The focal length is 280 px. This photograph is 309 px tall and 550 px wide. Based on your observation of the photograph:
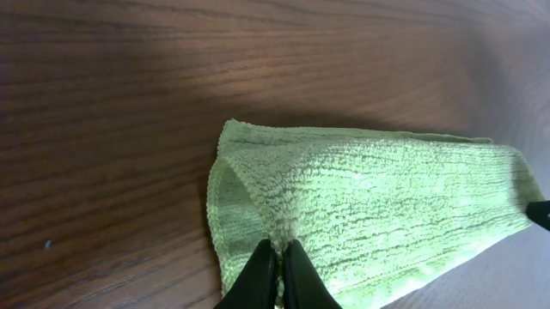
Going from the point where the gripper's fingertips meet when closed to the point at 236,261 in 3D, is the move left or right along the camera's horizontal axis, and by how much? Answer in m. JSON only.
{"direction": "left", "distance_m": 0.018}

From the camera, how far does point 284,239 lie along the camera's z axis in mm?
92

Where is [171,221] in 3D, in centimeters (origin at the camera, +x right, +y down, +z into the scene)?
(-4.7, 3.0, 12.5)

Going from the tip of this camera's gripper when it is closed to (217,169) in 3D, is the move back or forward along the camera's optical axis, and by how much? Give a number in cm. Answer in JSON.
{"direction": "forward", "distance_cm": 3.9}

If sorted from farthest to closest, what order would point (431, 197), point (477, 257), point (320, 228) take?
1. point (477, 257)
2. point (431, 197)
3. point (320, 228)

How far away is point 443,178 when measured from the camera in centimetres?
21.3

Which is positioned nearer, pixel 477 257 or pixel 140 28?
pixel 140 28

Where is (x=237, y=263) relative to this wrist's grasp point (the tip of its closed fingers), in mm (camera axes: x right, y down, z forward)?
(-18, 18, 36)

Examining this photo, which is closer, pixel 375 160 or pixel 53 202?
pixel 53 202

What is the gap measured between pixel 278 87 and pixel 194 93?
0.053 metres

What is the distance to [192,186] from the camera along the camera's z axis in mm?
132

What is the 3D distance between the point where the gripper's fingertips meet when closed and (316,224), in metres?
0.053

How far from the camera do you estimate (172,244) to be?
12.4cm

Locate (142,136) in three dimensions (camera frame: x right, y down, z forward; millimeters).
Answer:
(-60, -8, 124)

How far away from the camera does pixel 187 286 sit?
12.5cm

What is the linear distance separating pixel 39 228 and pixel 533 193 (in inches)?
14.93

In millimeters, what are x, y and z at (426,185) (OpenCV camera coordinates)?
(109, 22, 202)

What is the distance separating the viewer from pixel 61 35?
0.112 m

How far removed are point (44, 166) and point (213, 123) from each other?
7.1 cm

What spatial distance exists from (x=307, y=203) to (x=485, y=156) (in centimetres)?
20.2

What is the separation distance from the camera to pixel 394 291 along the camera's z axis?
177 mm

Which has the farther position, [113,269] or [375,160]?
[375,160]

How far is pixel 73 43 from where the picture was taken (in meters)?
0.114

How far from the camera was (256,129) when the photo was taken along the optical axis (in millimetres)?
153

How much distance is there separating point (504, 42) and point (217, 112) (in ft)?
1.614

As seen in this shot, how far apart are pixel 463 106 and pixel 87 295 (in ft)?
1.200

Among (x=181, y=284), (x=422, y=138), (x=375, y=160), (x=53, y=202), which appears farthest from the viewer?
(x=422, y=138)
